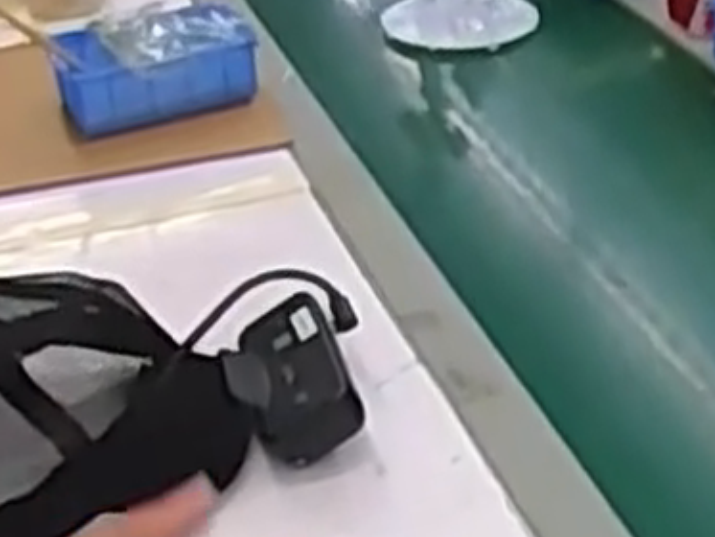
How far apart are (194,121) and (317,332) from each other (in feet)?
1.189

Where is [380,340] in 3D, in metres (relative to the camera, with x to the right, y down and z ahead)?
(0.014, 0.040, 0.822)

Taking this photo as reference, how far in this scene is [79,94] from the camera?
1060 mm

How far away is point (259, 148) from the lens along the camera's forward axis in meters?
1.032

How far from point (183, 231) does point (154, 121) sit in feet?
0.432

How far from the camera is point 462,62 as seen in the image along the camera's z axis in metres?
1.185

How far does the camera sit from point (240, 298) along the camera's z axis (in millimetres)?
794

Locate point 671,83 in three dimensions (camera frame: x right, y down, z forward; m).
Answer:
(0.292, -0.171, 1.316)

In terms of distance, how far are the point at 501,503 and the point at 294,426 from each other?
106 millimetres

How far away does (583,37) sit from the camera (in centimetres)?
132.3

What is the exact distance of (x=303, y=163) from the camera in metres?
1.023

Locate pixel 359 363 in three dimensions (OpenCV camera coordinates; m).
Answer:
(0.002, 0.051, 0.791)

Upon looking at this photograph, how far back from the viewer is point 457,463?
0.724 metres

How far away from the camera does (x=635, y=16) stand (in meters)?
1.246

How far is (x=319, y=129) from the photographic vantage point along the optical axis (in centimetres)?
104.1
